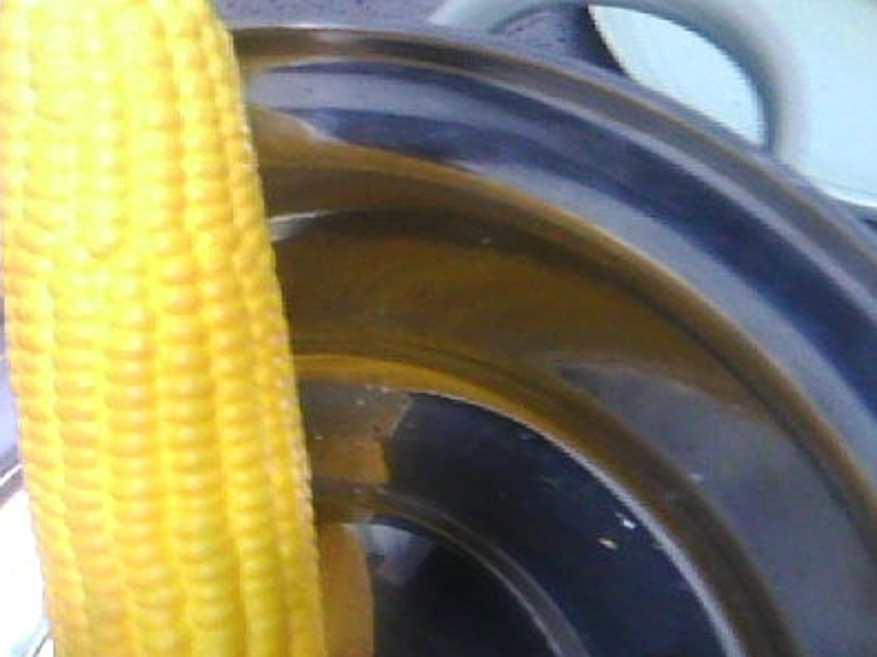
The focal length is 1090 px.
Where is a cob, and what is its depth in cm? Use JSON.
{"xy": [145, 322], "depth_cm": 16.0}
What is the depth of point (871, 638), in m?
0.16
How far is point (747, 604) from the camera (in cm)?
19.7
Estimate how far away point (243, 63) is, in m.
0.18
